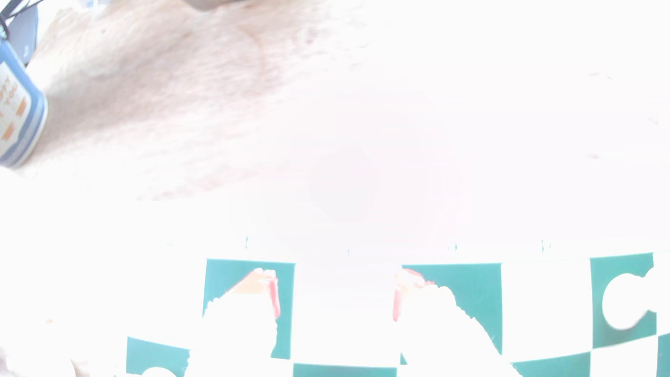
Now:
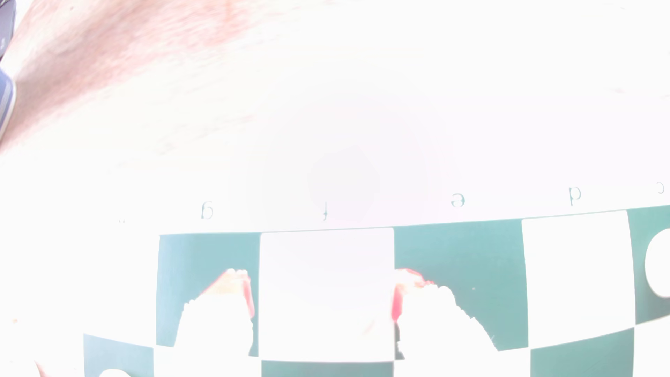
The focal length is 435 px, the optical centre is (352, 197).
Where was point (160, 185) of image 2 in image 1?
[203, 217]
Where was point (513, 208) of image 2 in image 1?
[494, 254]
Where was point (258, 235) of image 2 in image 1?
[289, 265]
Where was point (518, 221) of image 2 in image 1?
[498, 265]
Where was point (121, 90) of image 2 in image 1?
[163, 126]
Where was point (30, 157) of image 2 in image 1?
[67, 175]
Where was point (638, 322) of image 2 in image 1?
[594, 346]
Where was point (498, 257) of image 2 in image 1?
[480, 291]
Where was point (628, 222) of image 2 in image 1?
[590, 268]
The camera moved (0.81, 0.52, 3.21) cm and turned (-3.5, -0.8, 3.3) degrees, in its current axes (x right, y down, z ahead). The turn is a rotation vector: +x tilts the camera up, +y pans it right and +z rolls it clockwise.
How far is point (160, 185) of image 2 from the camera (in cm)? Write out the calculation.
Match in image 1: (203, 217)
Lens distortion: too large to triangulate
Depth by eye ≈ 13.5 cm
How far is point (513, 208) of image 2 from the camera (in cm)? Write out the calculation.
Match in image 1: (494, 254)
Lens distortion: too large to triangulate
Depth by eye ≈ 11.5 cm
